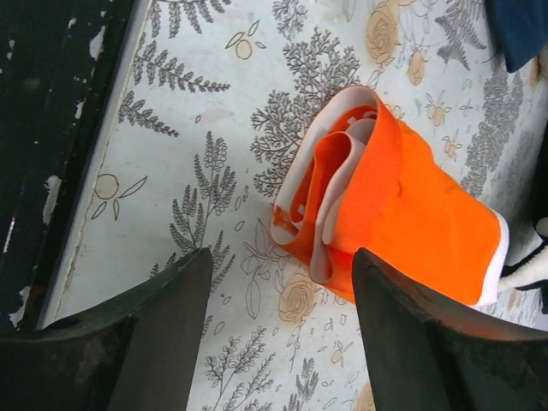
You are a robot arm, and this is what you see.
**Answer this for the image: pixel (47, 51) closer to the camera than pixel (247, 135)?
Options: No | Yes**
Yes

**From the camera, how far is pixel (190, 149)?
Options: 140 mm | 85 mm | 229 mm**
140 mm

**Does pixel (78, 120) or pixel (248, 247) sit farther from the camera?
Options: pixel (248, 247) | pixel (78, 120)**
pixel (248, 247)

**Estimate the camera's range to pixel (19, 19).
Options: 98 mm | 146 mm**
98 mm

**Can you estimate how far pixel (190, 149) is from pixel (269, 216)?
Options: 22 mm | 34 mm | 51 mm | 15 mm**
51 mm

